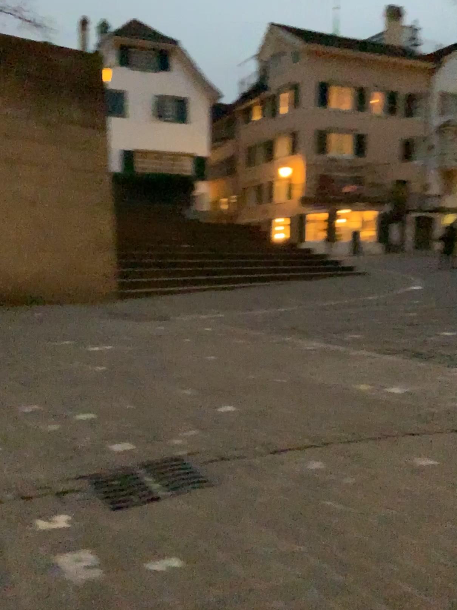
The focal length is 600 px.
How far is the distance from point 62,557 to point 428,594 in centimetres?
104

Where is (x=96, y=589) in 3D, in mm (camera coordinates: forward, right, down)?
(1626, -354, 763)

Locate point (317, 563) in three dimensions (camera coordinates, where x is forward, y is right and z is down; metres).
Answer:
(1.74, 0.26, 0.74)

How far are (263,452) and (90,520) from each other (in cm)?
96

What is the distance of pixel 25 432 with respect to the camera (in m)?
3.07

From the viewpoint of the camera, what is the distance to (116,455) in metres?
2.82

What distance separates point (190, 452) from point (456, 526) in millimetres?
1283

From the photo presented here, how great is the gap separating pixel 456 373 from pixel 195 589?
10.9 feet

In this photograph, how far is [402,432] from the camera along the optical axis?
10.1 feet

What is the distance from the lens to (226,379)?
420 cm

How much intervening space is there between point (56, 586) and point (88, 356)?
316cm

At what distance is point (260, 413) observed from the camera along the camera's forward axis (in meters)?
3.47

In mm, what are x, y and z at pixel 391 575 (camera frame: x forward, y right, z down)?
(1661, 447, 741)

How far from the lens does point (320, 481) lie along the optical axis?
2.44 metres

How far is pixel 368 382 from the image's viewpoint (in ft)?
13.7

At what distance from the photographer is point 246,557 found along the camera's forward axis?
180 cm

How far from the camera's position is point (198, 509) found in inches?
87.0
